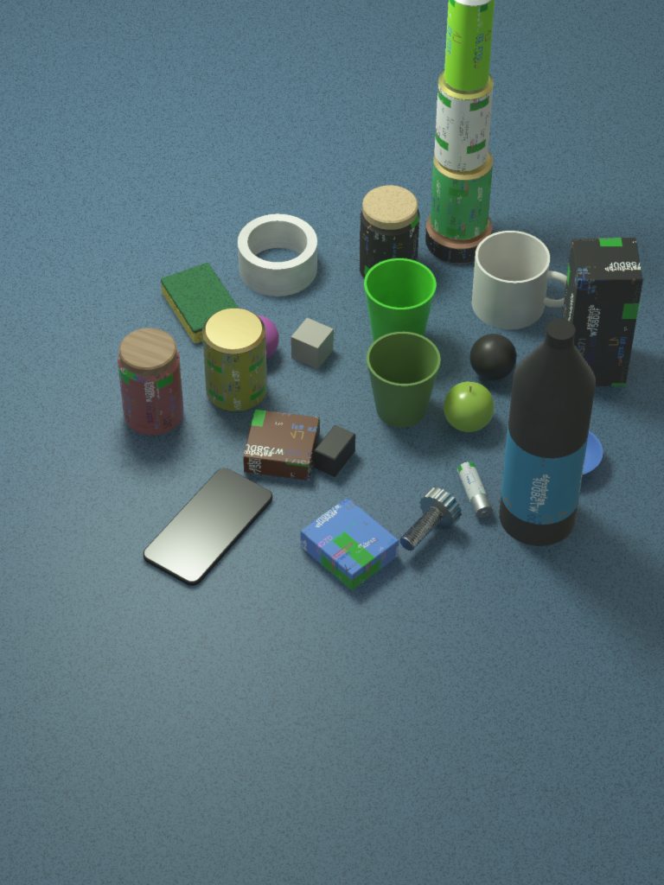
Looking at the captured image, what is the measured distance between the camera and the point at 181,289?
8.492ft

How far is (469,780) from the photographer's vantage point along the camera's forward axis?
215.7cm

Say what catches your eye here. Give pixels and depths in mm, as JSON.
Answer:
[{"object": "sponge", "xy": [196, 297], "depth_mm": 2579}, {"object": "mug", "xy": [512, 280], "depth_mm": 2631}]

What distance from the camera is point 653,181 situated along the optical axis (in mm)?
2758

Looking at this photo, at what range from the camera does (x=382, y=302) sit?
8.367ft

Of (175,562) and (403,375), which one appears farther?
(403,375)

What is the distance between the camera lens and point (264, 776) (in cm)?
216.0

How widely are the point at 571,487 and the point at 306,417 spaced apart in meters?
0.34

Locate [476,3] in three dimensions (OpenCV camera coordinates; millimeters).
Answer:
(165, -501, 2364)

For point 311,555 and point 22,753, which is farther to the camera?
point 311,555

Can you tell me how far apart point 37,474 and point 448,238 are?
0.61m

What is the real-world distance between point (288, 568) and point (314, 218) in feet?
1.89

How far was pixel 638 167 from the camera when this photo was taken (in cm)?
277.7

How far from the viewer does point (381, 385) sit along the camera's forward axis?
2415mm

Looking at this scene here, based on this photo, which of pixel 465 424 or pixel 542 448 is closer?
pixel 542 448

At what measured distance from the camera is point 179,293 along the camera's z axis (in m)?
2.58

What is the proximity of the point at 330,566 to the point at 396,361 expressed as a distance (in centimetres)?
29.4

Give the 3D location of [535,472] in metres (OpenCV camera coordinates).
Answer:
(0.222, 0.033, 2.263)
